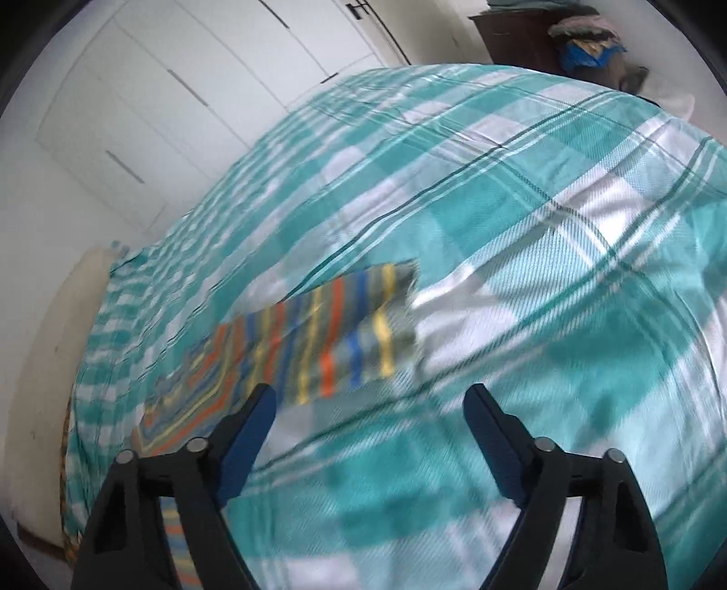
distance camera the point at [375, 456]
a: 17.1 centimetres b: 33.5 centimetres
a
How far does the camera sit from the sweater seen at [327, 336]?
a: 12.8 centimetres b: 47.7 centimetres c: 92.1 centimetres d: 24.7 centimetres
d
How far away from the viewer does the point at [347, 485] sit?
a: 16.9 centimetres b: 35.6 centimetres c: 75.1 centimetres d: 158.3 centimetres
a
The point at [401, 265] and the point at [520, 342]: which is further from the camera?
a: the point at [401, 265] b: the point at [520, 342]
a
